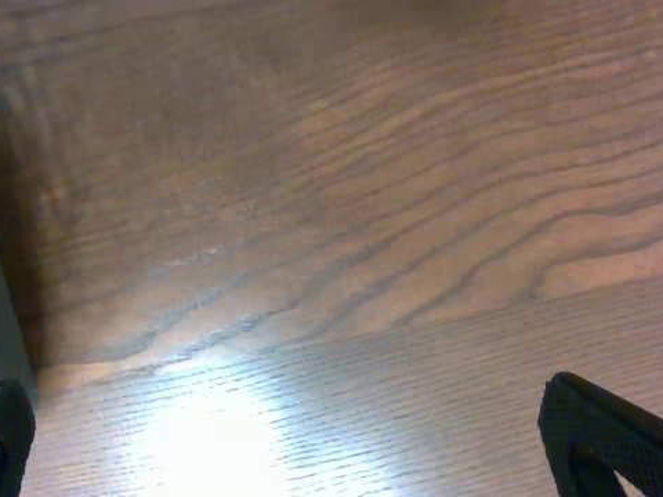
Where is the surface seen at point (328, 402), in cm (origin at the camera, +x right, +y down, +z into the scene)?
(-0.3, 9.0, 26.2)

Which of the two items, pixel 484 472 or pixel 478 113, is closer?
pixel 478 113

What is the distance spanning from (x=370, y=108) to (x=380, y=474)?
21.0cm

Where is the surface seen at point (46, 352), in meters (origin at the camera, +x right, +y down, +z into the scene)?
(-0.172, 0.063, 0.257)

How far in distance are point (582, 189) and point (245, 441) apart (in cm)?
23.7

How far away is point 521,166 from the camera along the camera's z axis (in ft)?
0.82

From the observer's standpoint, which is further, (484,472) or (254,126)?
(484,472)

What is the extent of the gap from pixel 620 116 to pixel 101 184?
28.7 cm

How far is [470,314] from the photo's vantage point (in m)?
0.26

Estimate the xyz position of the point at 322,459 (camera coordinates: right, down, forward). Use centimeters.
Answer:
(-0.6, 12.5, 26.5)

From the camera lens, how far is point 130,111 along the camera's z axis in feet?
0.80

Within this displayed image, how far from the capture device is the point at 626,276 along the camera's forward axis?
10.07 inches

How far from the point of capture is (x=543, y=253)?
0.834ft

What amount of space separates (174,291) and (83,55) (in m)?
0.14

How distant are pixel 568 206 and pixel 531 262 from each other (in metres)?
0.04

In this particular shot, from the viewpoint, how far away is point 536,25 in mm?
242

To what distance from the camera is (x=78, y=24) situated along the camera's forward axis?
238 mm

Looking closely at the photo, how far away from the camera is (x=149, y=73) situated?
24.2 cm

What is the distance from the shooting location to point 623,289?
25.7 centimetres

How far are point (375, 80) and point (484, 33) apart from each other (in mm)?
62

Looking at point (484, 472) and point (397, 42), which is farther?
point (484, 472)
